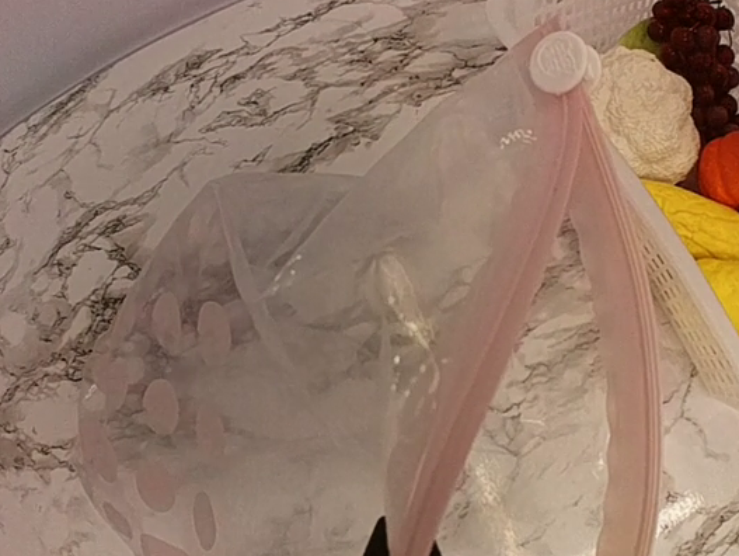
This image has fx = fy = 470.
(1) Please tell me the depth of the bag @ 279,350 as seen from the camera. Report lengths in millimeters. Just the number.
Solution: 309
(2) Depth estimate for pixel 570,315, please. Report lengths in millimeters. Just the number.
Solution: 301
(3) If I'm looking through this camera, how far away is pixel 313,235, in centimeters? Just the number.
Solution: 33.2
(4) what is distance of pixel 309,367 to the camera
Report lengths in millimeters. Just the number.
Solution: 303
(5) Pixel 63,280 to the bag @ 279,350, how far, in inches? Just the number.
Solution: 8.7
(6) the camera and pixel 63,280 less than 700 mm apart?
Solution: Yes
